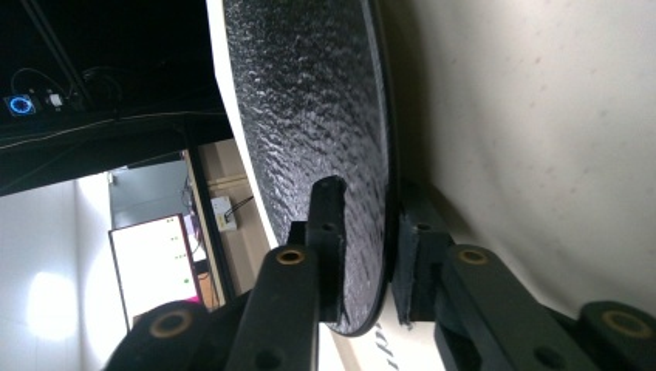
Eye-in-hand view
Q: i need the depth for the spot at (88, 90)
a. 32 inches b. 54 inches
A: b
Q: how far away is the plate seen at (310, 116) from the camera in this shot
a. 6 inches b. 3 inches c. 14 inches
A: a
Q: What depth would a depth sensor at the camera report for the spot at (70, 232)?
a. 89 inches b. 129 inches
A: b
Q: How far does the spot at (647, 104) lie from the point of view of this shot?
a. 4 inches b. 2 inches
A: b
Q: How far into the scene is the spot at (54, 288), counting from the camera?
a. 119 inches b. 256 inches
A: a
